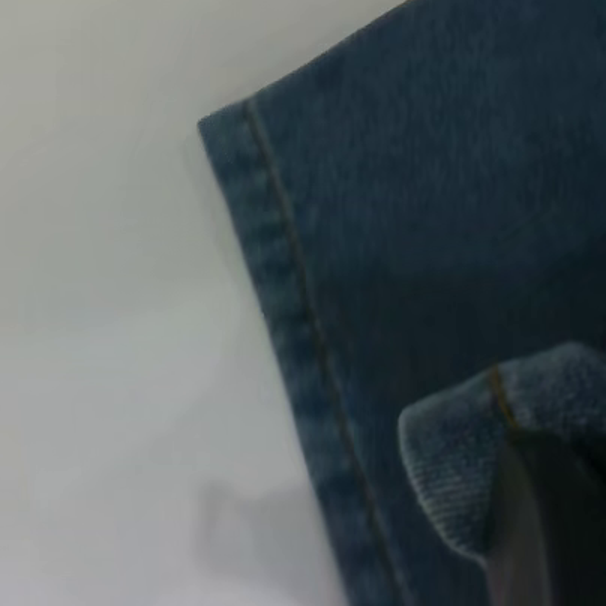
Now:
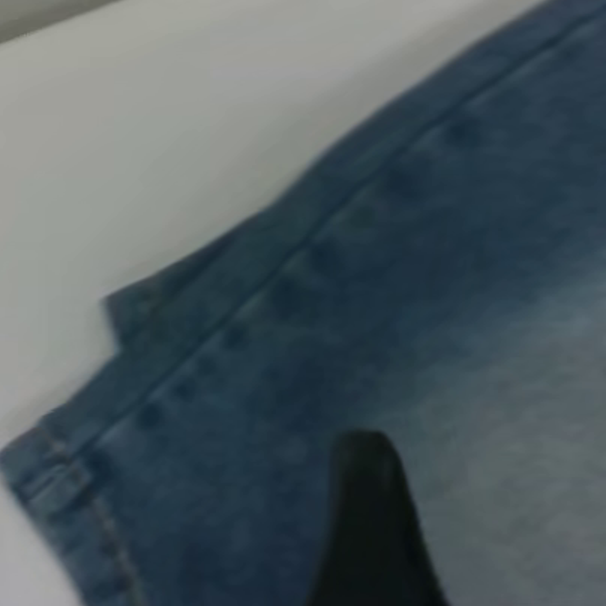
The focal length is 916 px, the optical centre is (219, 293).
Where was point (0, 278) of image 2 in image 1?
[90, 140]
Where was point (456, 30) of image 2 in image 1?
out of view
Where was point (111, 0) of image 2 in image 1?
out of view
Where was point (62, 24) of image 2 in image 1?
out of view
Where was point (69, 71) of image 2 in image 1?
out of view
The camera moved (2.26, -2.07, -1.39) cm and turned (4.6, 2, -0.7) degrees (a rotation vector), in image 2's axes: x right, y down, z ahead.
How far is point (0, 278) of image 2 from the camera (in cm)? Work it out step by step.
Same point in image 1: (90, 140)
Lens distortion: small
With the camera's turn undone = (90, 140) rotated by (-4.6, -2, 0.7) degrees = (60, 212)
Shift in y = 212 − 278 = -66 px
Pixels from centre = 212 − 293 = -81 px
Depth = (focal length × move down − pixels from centre × move ahead) ÷ shift = (916 × (-2.07) − (-81) × (-1.39)) ÷ (-66) = (-1896.12 − 112.59) ÷ (-66) = -2008.71 ÷ (-66) = 30.4 cm
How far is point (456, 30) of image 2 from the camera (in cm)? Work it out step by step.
Same point in image 1: out of view, so can't triangulate
Depth by eye ≈ 30.1 cm
